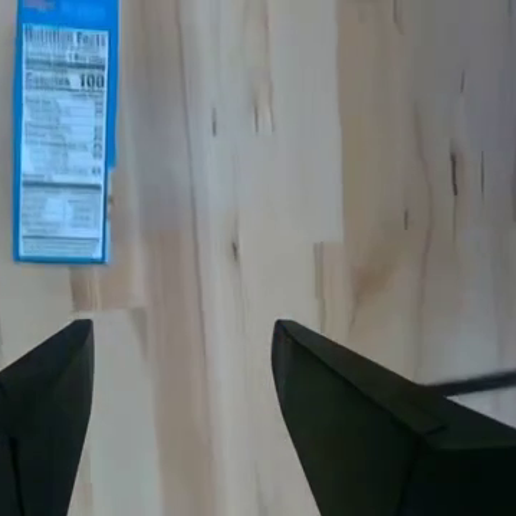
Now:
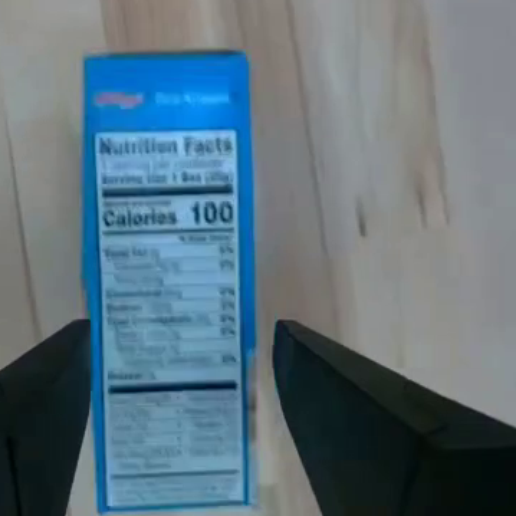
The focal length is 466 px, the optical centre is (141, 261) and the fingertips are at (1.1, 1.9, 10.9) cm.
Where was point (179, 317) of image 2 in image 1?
[68, 143]
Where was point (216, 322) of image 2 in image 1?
[90, 148]
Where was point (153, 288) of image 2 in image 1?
[53, 124]
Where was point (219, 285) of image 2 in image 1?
[93, 125]
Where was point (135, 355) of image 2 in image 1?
[41, 164]
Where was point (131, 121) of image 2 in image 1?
[45, 18]
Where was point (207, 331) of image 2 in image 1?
[85, 153]
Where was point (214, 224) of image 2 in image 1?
[92, 88]
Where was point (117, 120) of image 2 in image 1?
[36, 16]
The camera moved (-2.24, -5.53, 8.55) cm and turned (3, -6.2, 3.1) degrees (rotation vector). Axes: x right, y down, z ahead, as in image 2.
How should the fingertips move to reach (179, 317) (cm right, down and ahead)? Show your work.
Same point in image 1: (68, 143)
Lens distortion: small
Corrected for the turn = (68, 143) rotated by (-3, 6.2, -3.1) degrees = (114, 173)
Shift in y = 173 - 317 = -144 px
Pixels from centre = 173 - 261 = -88 px
Depth = (focal length · move down - pixels from centre · move ahead) / shift = (466 · (-5.53) - (-88) · 8.55) / (-144) = (-2576.98 - (-752.4)) / (-144) = -1824.58 / (-144) = 12.7 cm
Right of the camera = (x - centre x) · depth / focal length = (179 - 141) · 12.7 / 466 = 1.0 cm
Down from the camera = (y - centre y) · depth / focal length = (317 - 261) · 12.7 / 466 = 1.5 cm
From the fingertips = (right, down, depth) - fingertips = (1.0, 1.5, 12.7) - (1.1, 1.9, 10.9) = (-0.1, -0.4, 1.8) cm
Between the fingers? no
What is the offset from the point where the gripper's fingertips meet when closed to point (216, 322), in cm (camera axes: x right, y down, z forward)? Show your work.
Same point in image 1: (90, 148)
Lens distortion: small
Corrected for the turn = (90, 148) rotated by (-3, 6.2, -3.1) degrees = (136, 176)
Shift in y = 176 - 322 = -146 px
Pixels from centre = 176 - 261 = -85 px
Depth = (focal length · move down - pixels from centre · move ahead) / shift = (466 · (-5.53) - (-85) · 8.55) / (-146) = (-2576.98 - (-726.75)) / (-146) = -1850.23 / (-146) = 12.7 cm
Right of the camera = (x - centre x) · depth / focal length = (216 - 141) · 12.7 / 466 = 2.0 cm
Down from the camera = (y - centre y) · depth / focal length = (322 - 261) · 12.7 / 466 = 1.7 cm
From the fingertips = (right, down, depth) - fingertips = (2.0, 1.7, 12.7) - (1.1, 1.9, 10.9) = (0.9, -0.2, 1.8) cm
Between the fingers? no
